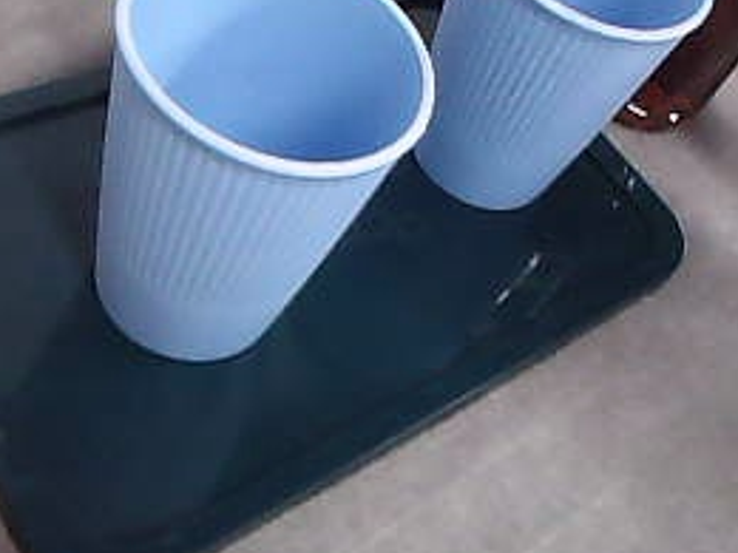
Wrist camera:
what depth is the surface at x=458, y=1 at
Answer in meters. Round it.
0.40 m.
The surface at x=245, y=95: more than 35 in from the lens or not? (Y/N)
N.
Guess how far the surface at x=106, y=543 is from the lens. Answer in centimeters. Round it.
35 cm.
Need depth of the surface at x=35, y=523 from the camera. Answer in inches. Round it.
14 in.
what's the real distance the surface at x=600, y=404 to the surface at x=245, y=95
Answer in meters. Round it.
0.16 m.
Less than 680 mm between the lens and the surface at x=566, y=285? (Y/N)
Y.
